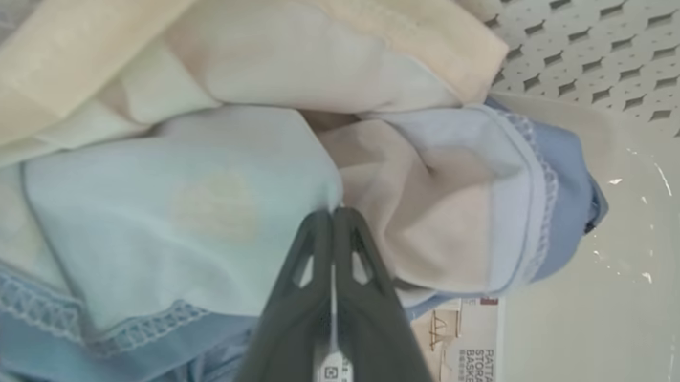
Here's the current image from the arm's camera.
Depth estimate for the paper label near (465,351), please.
[A] 9.3 centimetres
[B] 17.2 centimetres
B
Depth estimate for the spot at (545,201), please.
[A] 1.5 centimetres
[B] 5.7 centimetres
[C] 3.0 centimetres
[D] 10.8 centimetres
D
Depth estimate for the spot at (246,129), please.
[A] 18.0 centimetres
[B] 10.1 centimetres
B
Depth estimate for the spot at (578,146), please.
[A] 5.7 centimetres
[B] 11.0 centimetres
B
Depth estimate for the spot at (307,120), please.
[A] 21.8 centimetres
[B] 11.6 centimetres
B
Depth estimate for the spot at (384,294), please.
[A] 58.8 centimetres
[B] 15.3 centimetres
[C] 7.8 centimetres
[D] 30.0 centimetres
C
Quick sanity check: the spot at (159,311) more than 20 centimetres out from the camera?
[A] Yes
[B] No
B
Depth of the spot at (168,224) from the viewer?
[A] 10.2 centimetres
[B] 5.1 centimetres
[C] 1.3 centimetres
[D] 2.5 centimetres
A
